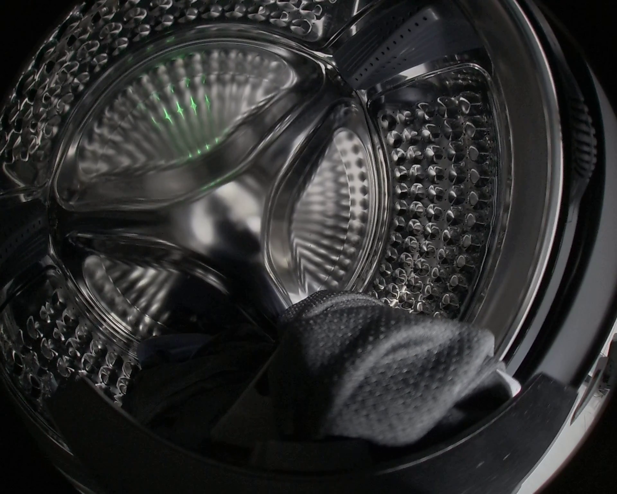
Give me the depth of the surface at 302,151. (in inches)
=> 7.0
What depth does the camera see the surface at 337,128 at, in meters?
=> 0.199
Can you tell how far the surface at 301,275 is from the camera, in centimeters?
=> 23.4
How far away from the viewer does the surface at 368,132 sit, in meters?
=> 0.218
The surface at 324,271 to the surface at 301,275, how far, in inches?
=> 1.8
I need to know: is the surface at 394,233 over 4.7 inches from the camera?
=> Yes.
